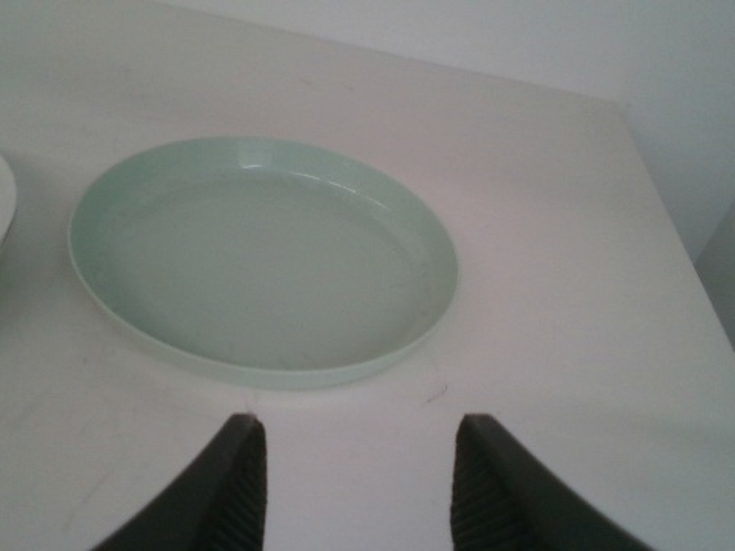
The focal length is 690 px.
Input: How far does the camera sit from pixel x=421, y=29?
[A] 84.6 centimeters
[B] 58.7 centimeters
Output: B
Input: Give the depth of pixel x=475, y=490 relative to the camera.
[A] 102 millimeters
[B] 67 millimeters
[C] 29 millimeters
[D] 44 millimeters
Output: A
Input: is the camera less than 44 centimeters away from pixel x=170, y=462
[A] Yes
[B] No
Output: A
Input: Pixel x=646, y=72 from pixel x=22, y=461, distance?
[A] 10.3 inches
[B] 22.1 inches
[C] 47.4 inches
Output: B
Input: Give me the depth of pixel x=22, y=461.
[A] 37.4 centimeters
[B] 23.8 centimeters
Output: B
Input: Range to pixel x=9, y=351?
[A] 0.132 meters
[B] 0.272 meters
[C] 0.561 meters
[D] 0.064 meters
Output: B
